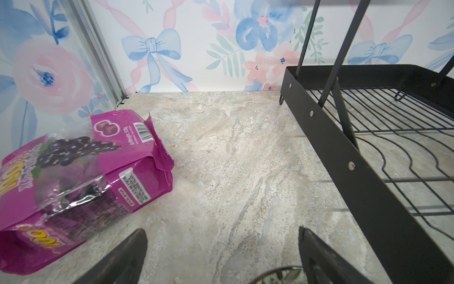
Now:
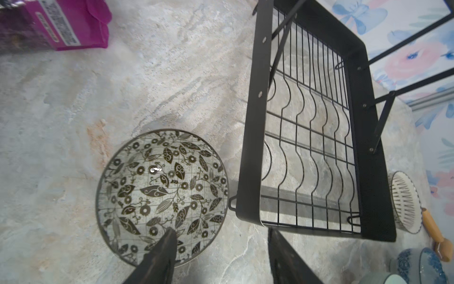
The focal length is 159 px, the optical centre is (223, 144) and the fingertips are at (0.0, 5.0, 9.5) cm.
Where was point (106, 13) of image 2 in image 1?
[169, 162]
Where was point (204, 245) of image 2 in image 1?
out of view
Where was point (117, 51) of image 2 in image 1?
[180, 188]
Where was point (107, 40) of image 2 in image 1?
[172, 183]
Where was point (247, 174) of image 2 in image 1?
out of view
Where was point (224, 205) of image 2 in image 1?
out of view
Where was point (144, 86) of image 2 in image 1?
[211, 214]
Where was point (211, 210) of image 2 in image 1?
out of view
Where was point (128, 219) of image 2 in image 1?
out of view
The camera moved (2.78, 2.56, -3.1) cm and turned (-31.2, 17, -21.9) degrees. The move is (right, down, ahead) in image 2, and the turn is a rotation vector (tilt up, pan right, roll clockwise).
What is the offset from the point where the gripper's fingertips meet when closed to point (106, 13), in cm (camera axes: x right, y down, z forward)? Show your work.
In image 1: (169, 162)
Lens distortion: small, but non-square pixels can throw off triangulation
Depth by eye ≈ 17.1 cm
Right of the camera ≈ -12.6 cm
Down from the camera ≈ -13.2 cm
Offset = (right, down, depth) − fingertips = (-12.6, -13.2, 17.1) − (0.0, 5.0, 9.5) = (-12.6, -18.2, 7.6) cm
Is that point where the fingertips would close? no
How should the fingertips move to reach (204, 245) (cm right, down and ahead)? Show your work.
In image 1: out of view, so can't triangulate
Depth by eye ≈ 15.4 cm
Right of the camera ≈ -1.9 cm
Down from the camera ≈ 9.2 cm
Offset = (right, down, depth) − fingertips = (-1.9, 9.2, 15.4) − (0.0, 5.0, 9.5) = (-1.9, 4.2, 5.9) cm
Is that point where the fingertips would close? no
